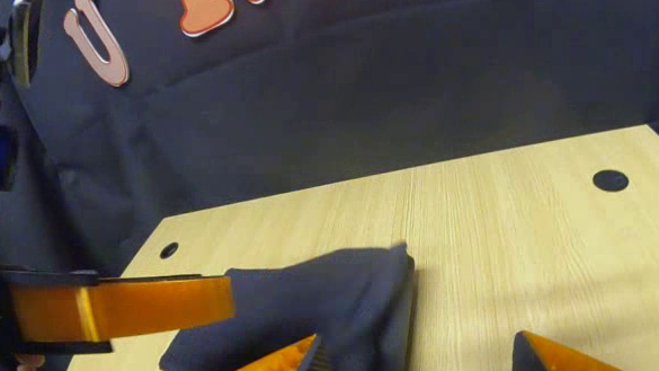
Need the closer of the spot at (422,105) and the tabletop at (588,272) to the camera.
the tabletop at (588,272)
The spot at (386,280) and the spot at (300,18): which of them is farther from the lens?
the spot at (300,18)
Which is the more distant of the spot at (242,126) and the spot at (543,308)?
the spot at (242,126)
Where along the depth axis is the spot at (650,35), counting from the camera? Roughly is fine.
0.35 m
I need to know: is the spot at (395,178) over 1 m from the camera?
nope
How far from the tabletop at (588,272) is the spot at (543,308)? Roughly is fine.
0.07 m
